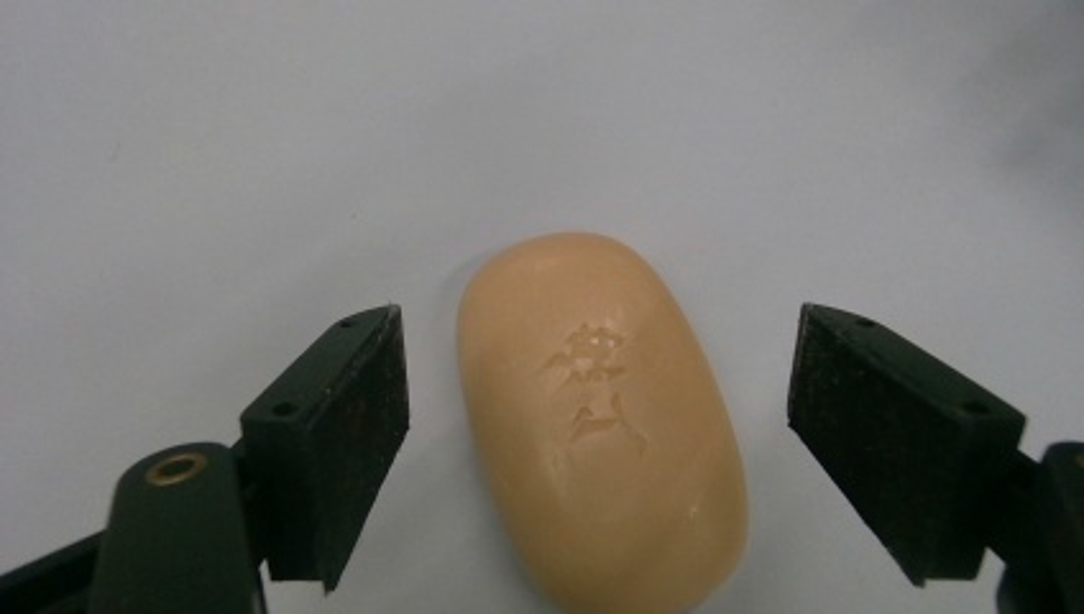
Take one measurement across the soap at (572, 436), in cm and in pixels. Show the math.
True span ~ 5.6 cm
Endpoints: (485, 466), (718, 388)
Apparent span = sqrt((718 - 485)**2 + (466 - 388)**2) = 246 px
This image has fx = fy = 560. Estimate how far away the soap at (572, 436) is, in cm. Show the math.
Distance = focal length * true span / apparent span = 560 * 5.6 / 246 = 12.7 cm
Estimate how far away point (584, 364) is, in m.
0.124
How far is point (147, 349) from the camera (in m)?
0.149
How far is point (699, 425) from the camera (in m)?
0.121
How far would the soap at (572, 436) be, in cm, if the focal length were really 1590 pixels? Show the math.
Distance = focal length * true span / apparent span = 1590 * 5.6 / 246 = 36.2 cm
